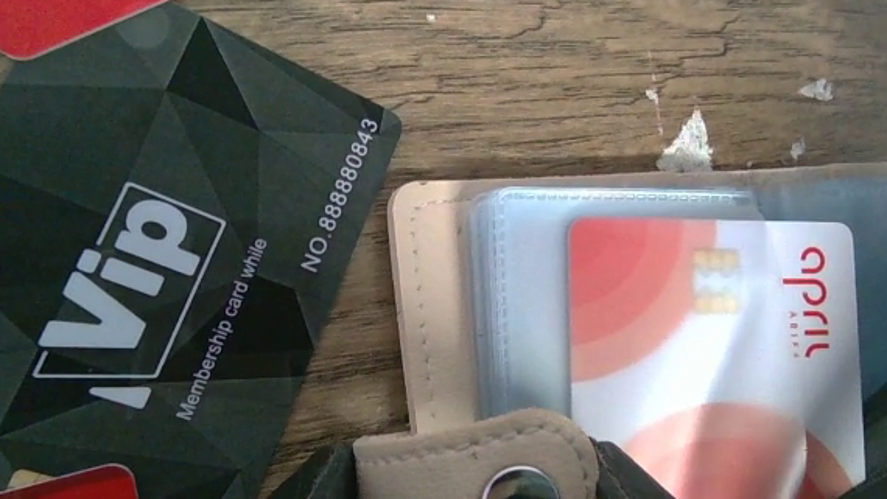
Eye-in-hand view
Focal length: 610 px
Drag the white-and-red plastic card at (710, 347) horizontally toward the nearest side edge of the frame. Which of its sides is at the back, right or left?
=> left
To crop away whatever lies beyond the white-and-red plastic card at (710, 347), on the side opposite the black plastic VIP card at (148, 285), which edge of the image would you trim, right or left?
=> right
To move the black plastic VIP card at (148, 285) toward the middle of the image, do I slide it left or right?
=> right
